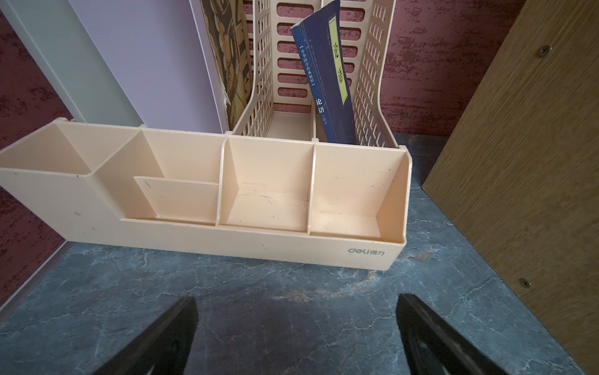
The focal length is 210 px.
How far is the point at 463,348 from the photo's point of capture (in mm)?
62

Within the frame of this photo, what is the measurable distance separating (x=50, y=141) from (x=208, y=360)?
8.88 inches

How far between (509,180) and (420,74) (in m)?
0.264

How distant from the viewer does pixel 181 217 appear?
217 mm

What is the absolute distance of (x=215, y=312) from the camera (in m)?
0.177

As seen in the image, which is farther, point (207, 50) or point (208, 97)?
point (208, 97)

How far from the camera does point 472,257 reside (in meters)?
0.222

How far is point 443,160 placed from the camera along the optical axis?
0.835 ft

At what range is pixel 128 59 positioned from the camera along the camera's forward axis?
0.565 ft

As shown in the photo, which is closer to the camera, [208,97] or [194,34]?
[194,34]

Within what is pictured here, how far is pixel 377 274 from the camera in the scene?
205 mm

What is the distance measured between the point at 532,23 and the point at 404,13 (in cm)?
21.1

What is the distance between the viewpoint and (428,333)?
7.3 centimetres

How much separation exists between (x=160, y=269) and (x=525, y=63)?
14.09 inches

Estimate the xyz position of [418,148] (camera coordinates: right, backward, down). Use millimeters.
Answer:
(215, -371, -62)

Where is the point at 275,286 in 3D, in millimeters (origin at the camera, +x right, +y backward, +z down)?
(-20, -194, 87)

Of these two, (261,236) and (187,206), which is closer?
(261,236)
